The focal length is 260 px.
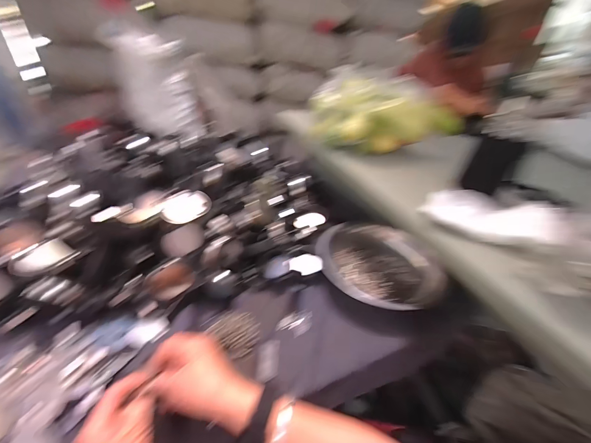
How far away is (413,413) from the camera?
64.2 cm

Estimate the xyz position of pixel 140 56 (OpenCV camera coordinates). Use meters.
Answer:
(-1.066, -1.139, 1.779)

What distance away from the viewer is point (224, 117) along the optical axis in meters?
2.247

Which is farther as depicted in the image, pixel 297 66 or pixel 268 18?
pixel 297 66

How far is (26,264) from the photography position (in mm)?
391

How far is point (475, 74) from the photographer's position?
1.062m

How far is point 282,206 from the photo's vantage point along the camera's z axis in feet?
2.234

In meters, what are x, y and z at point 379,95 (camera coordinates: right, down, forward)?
(0.206, -0.309, 0.632)

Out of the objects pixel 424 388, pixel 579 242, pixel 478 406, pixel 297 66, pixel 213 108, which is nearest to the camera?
pixel 579 242

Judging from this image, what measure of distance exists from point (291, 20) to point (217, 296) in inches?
107.39

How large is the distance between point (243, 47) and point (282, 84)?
1.564 feet

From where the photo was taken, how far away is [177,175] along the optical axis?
20.58 inches

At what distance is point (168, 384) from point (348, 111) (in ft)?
2.222

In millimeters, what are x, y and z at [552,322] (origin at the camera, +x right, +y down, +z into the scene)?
(293, 115, 295)

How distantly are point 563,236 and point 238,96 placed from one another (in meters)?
2.637

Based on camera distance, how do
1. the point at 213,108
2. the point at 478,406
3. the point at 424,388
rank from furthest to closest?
the point at 213,108
the point at 424,388
the point at 478,406

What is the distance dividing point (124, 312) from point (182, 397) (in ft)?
0.751

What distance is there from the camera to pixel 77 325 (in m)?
0.402

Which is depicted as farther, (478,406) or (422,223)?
(478,406)

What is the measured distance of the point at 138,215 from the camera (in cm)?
45.2

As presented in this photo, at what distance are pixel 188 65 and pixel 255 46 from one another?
77.5 centimetres

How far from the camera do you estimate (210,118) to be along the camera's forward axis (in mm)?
2149

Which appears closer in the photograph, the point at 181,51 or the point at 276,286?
the point at 276,286
